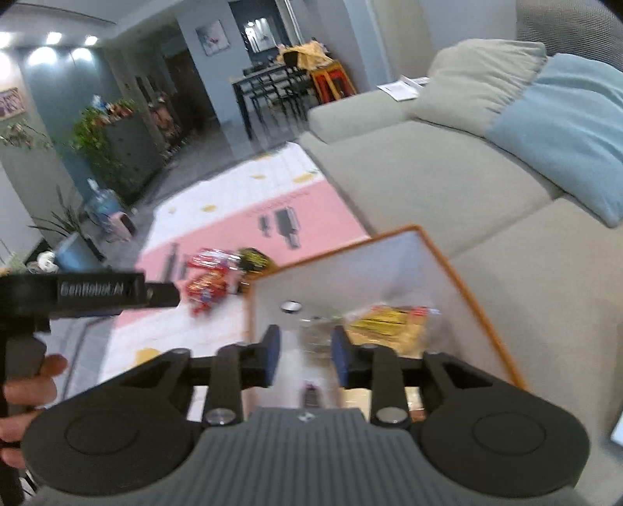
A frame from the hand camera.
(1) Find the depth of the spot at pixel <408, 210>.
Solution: 0.53m.
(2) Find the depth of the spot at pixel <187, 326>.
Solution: 0.47m.
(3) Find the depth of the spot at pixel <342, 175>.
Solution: 0.71m.
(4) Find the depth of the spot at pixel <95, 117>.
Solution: 2.13m.
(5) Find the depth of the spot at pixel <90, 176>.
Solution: 2.20m.
